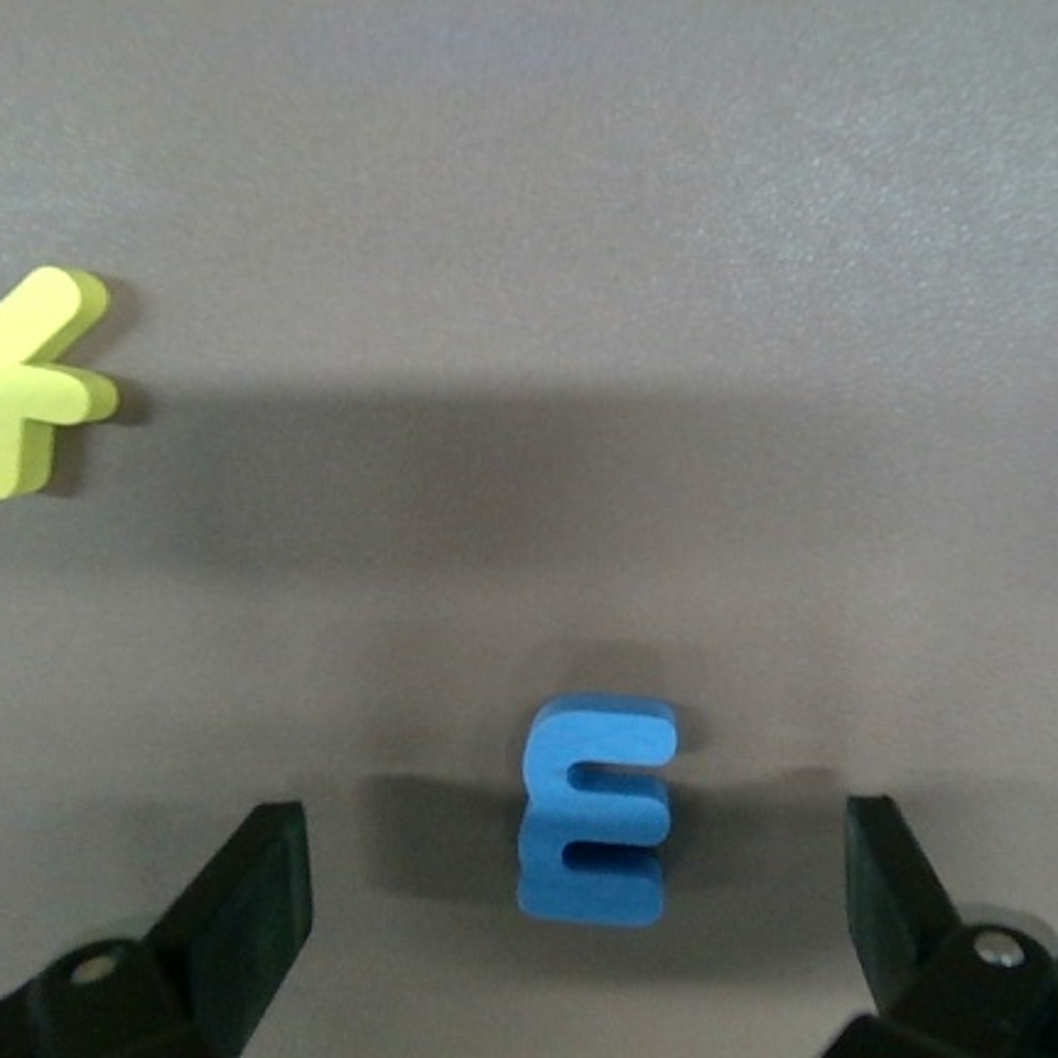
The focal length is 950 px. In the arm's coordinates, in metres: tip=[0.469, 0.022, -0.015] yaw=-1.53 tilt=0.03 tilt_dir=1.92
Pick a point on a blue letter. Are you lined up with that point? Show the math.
Blue letter: at (595, 813)
Where the gripper would land: (578, 818)
Gap right in the picture ≈ 0.003 m
Gap up in the picture ≈ 0.008 m
Picture right, in the arm's axes = (cos(yaw), sin(yaw)) = (cos(-1.53), sin(-1.53)) = (0.041, -0.999)
Picture up, in the arm's axes = (-sin(yaw), cos(yaw)) = (0.999, 0.041)
Move = gap right × picture right + gap up × picture up = 0.003 × (0.041, -0.999) + 0.008 × (0.999, 0.041) = (0.008, -0.003) m
New position = tip + move = (0.469, 0.022) + (0.008, -0.003) = (0.477, 0.019) m
Distance to move = √(0.008² + (-0.003)²) = 0.009 m
Lined up (within 0.02 m)? 0.009 < 0.02, so yes
